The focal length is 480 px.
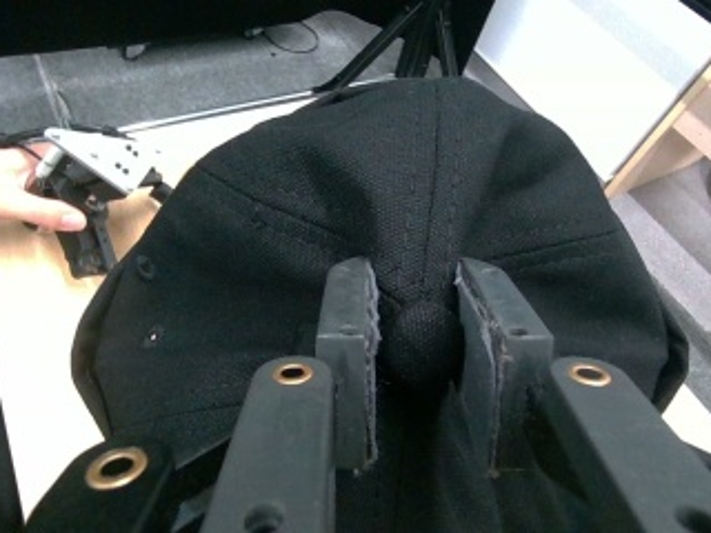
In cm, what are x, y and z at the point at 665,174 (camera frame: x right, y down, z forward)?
(113.8, -33.9, 172.2)

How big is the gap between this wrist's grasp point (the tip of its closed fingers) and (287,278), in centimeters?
3.4

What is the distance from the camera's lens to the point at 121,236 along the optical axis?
1.622 feet

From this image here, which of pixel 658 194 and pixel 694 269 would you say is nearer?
pixel 694 269

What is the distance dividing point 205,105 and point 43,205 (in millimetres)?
1250

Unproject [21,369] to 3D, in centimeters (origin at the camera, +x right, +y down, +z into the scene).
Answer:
(-27.9, 8.6, 40.9)

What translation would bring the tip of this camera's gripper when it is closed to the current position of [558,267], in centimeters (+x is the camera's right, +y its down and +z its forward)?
(4.4, -0.8, 2.1)

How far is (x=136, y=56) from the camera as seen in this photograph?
1578 millimetres

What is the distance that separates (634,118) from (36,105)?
174.2 cm

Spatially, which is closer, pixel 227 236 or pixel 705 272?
pixel 227 236

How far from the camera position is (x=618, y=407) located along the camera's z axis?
62mm

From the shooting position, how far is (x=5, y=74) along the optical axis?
4.740ft

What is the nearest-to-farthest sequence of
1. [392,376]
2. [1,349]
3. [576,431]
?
[576,431]
[392,376]
[1,349]

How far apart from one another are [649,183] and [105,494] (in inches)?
78.95

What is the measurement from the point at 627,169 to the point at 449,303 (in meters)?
1.637

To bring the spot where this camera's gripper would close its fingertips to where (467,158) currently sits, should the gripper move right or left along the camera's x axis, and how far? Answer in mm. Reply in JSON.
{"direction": "right", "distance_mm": 18}

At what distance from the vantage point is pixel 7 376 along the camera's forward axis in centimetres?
40.5

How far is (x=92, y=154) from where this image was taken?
374 millimetres

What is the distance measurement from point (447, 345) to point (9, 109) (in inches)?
65.93

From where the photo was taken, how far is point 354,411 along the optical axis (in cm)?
7.9

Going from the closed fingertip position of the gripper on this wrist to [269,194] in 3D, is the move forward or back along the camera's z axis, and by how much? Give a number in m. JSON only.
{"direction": "forward", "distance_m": 0.019}

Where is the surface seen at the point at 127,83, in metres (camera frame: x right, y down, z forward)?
(-0.708, -0.572, 1.520)

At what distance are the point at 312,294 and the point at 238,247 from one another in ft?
0.079

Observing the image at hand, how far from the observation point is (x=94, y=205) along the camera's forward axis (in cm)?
42.1

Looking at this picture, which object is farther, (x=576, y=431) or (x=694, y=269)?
(x=694, y=269)

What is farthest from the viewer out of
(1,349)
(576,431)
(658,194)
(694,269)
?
(658,194)

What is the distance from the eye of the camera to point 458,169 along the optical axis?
12.8cm
